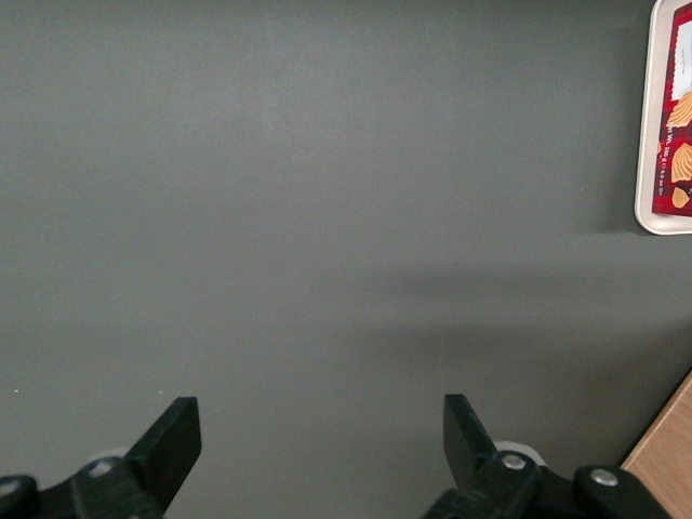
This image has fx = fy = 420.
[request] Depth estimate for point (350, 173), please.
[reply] Around 19.6 in
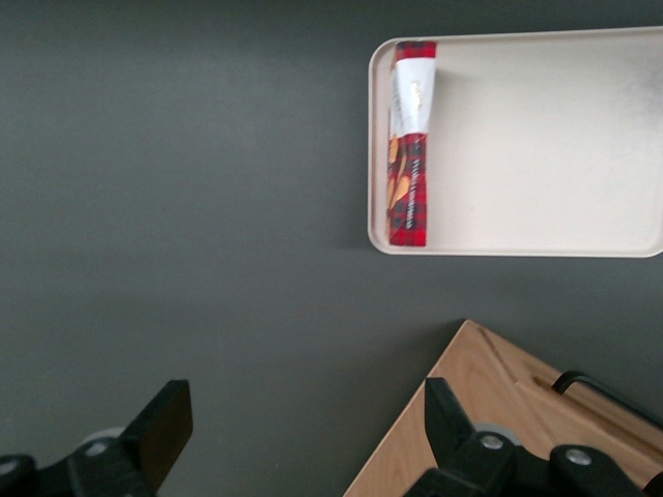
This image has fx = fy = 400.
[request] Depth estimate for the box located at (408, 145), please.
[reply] Around 17.7 in
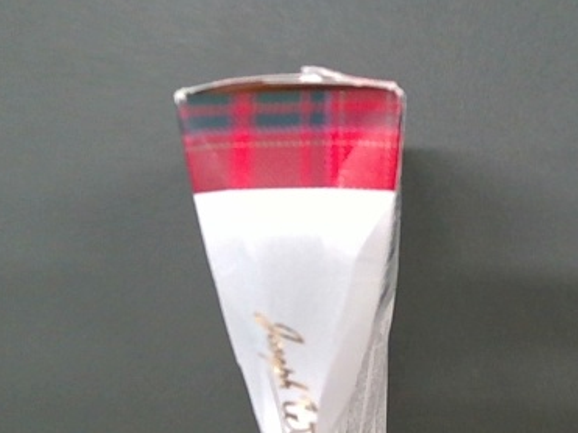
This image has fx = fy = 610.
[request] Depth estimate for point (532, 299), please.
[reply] Around 9.9 in
